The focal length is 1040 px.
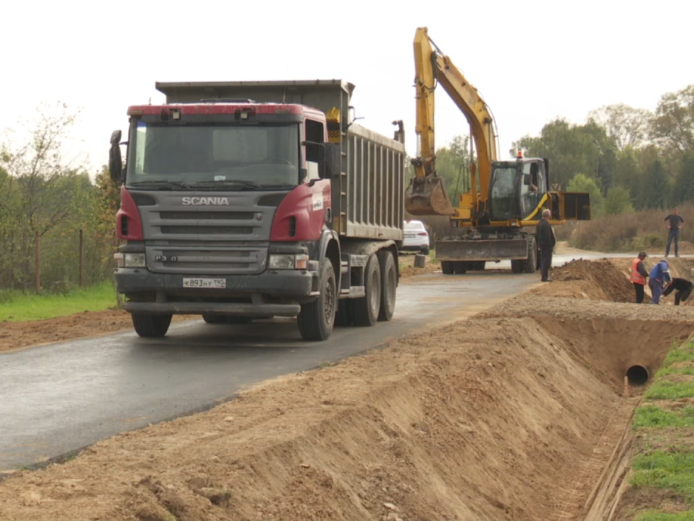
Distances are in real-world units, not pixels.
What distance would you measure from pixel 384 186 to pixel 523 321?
3320 mm

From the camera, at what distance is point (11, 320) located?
58.3 feet

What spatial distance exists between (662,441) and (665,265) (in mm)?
17391

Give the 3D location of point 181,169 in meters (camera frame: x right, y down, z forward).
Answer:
(-2.08, -1.14, 13.16)

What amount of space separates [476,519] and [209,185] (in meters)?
5.87

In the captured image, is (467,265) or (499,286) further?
(467,265)

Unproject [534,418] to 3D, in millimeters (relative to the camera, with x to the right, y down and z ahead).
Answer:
(2279, 1919, 12688)

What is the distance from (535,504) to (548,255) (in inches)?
709

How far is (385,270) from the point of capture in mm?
17484

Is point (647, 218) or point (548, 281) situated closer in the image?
point (548, 281)

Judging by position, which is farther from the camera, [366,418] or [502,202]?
[502,202]

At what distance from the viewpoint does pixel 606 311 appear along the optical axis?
18672mm

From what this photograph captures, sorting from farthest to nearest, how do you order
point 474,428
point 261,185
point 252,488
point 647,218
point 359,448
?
1. point 647,218
2. point 261,185
3. point 474,428
4. point 359,448
5. point 252,488

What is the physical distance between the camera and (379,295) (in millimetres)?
17203

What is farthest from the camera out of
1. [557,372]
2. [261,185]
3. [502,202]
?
[502,202]

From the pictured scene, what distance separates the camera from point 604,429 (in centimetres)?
1436

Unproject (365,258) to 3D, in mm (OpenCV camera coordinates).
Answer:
(285, -28, 16141)

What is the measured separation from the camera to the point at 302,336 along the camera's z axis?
46.9 feet

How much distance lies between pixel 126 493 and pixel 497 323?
1118cm

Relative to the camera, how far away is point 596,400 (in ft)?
52.2

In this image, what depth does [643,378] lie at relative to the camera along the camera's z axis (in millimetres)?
18188

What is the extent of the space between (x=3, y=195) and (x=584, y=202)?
763 inches

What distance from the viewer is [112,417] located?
8391 millimetres
